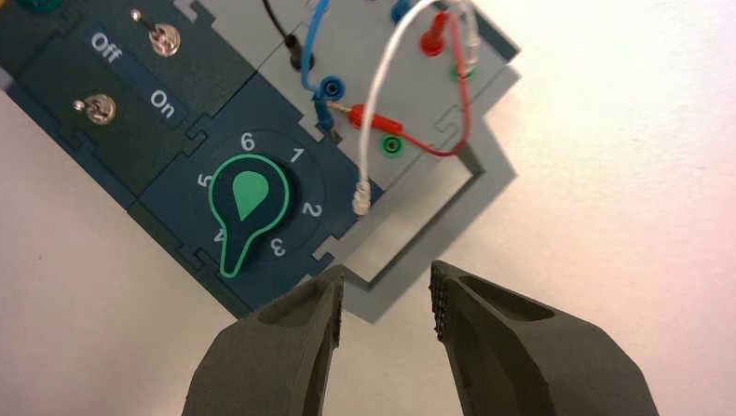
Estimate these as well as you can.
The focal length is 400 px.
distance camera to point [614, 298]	30.4cm.
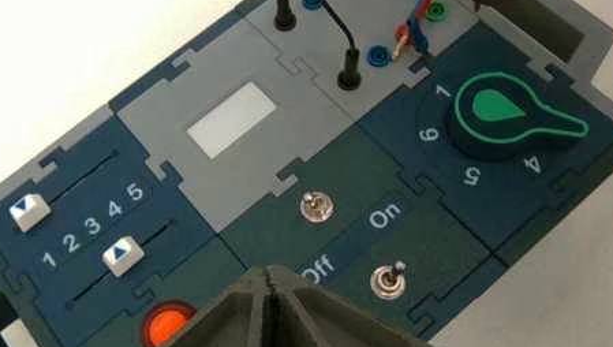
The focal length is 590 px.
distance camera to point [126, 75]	45.1cm.
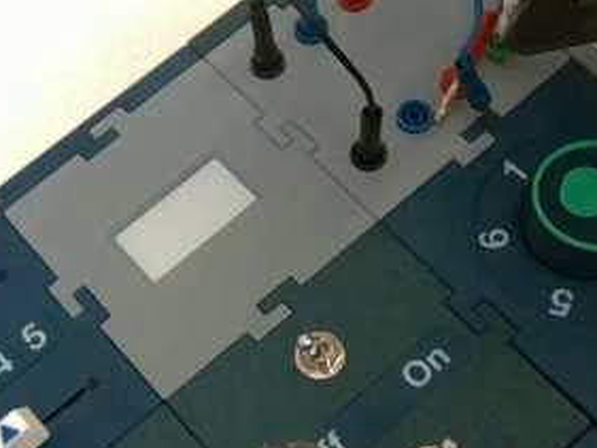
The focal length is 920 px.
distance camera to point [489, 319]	31.6cm.
